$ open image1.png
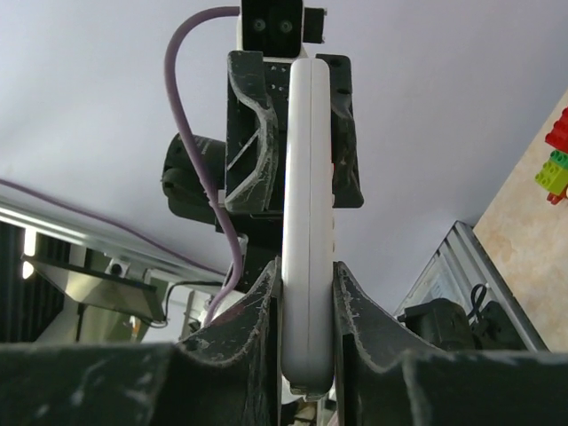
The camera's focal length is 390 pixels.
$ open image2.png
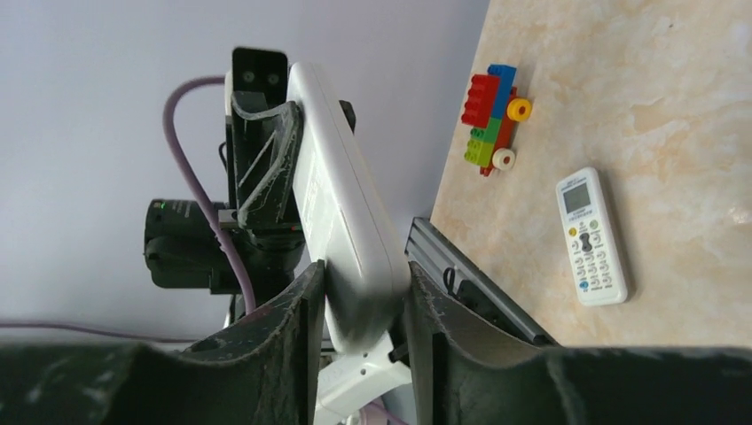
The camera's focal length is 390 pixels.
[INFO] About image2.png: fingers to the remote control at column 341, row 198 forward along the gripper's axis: 0.6 centimeters
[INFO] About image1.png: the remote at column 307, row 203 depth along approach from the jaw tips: 0.6 centimeters
